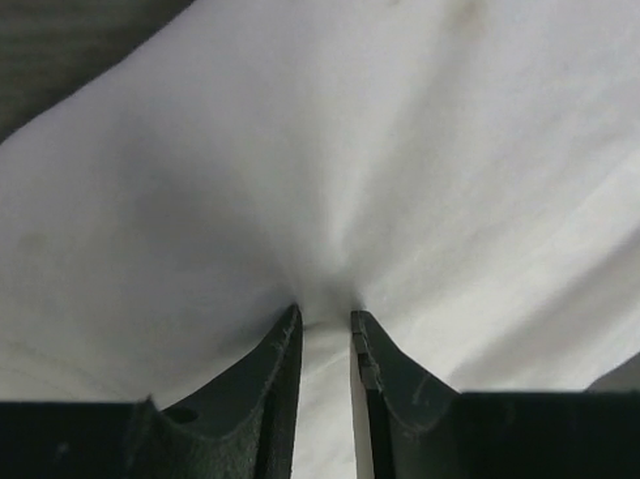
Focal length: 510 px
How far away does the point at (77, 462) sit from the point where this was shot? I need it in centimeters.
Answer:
3.2 cm.
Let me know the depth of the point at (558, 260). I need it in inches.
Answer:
7.1 in.
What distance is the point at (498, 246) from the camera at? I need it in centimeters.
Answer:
16.2 cm.
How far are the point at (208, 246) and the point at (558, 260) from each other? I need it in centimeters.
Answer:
12.6 cm.
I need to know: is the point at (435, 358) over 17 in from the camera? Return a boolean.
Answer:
False
